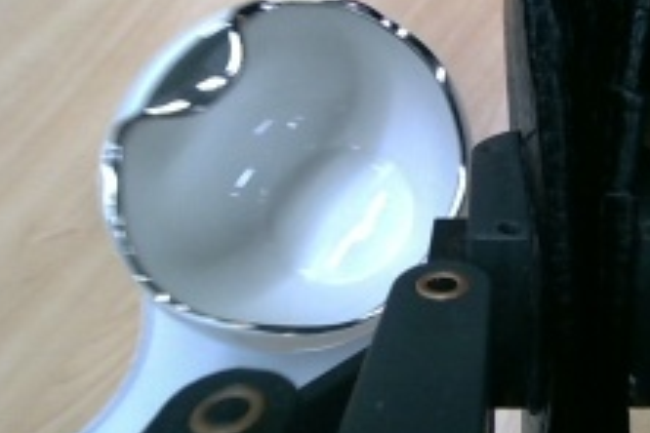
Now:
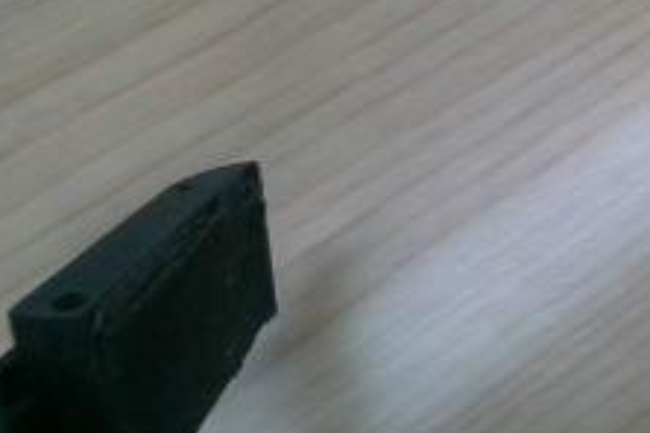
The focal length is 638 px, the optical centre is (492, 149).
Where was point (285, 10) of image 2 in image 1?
out of view
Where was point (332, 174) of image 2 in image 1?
out of view
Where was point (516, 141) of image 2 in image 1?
out of view
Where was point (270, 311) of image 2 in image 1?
on the gripper
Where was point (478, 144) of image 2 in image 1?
out of view
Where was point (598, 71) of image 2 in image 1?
out of view
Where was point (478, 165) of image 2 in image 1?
out of view
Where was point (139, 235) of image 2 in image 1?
on the gripper
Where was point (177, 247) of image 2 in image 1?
on the gripper
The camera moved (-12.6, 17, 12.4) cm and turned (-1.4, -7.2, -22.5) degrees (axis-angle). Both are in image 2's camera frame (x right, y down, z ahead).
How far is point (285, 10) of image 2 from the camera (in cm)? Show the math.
In image 1: out of view, so can't triangulate
Estimated depth ~ 13.5 cm
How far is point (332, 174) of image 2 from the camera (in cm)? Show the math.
In image 1: out of view, so can't triangulate
Estimated depth ~ 11.9 cm
